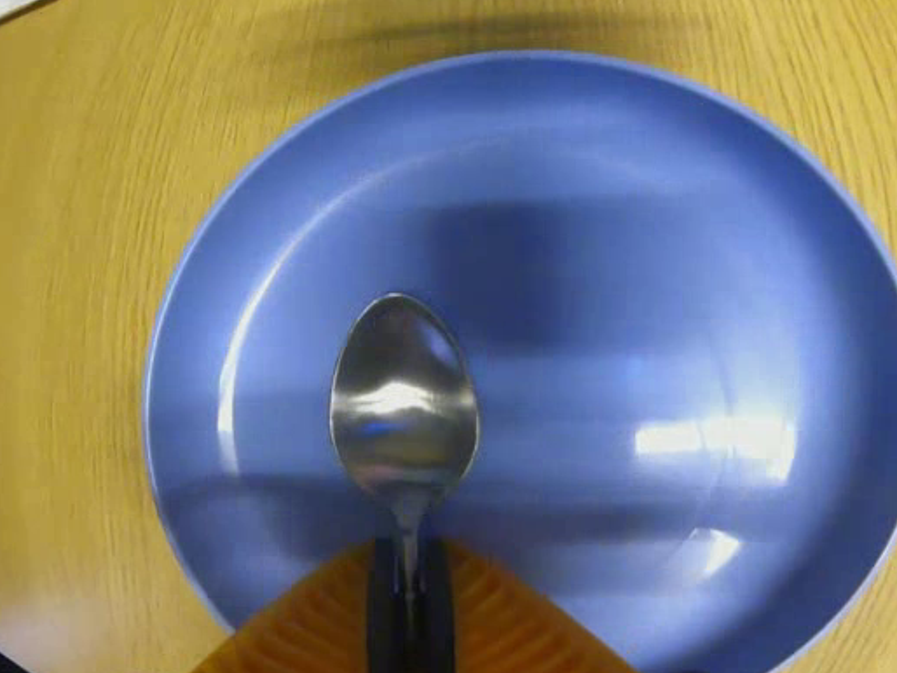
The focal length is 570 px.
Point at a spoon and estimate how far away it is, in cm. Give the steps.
Position in the image: (407, 407)
Edges: (350, 477), (478, 430)
Size in the image = sqrt((478 - 350)**2 + (477 - 430)**2) = 136 px
Actual size ~ 3.7 cm
Distance from the camera = focal length * actual size / size in the image = 570 * 3.7 / 136 = 15.5 cm
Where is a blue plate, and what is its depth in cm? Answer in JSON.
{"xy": [648, 264], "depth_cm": 14.0}
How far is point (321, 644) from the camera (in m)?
0.090
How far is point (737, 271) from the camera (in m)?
0.131
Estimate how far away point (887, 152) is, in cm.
12.4
